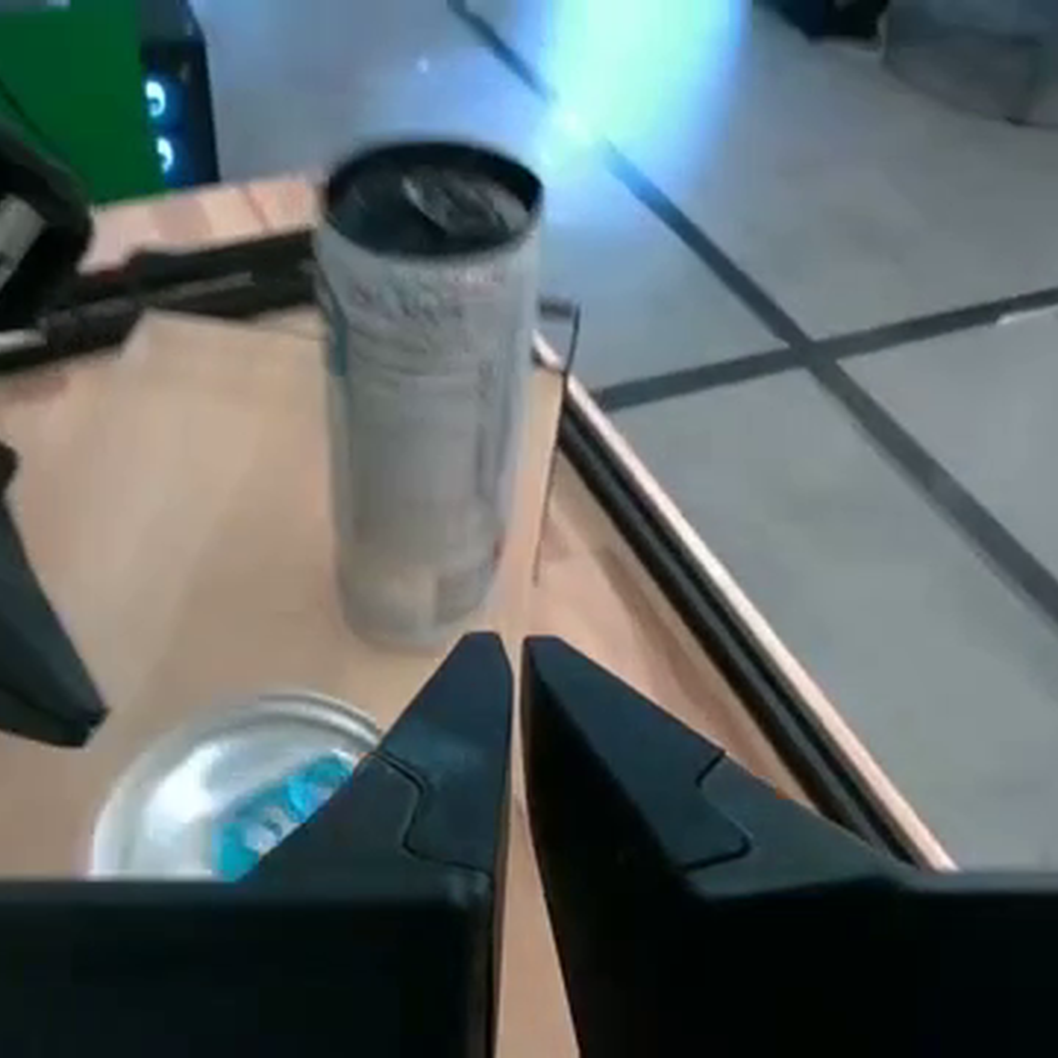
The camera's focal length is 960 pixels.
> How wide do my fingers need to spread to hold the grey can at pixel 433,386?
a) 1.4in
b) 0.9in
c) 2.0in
c)
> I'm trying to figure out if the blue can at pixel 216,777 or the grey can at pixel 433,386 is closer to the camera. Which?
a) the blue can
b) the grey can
a)
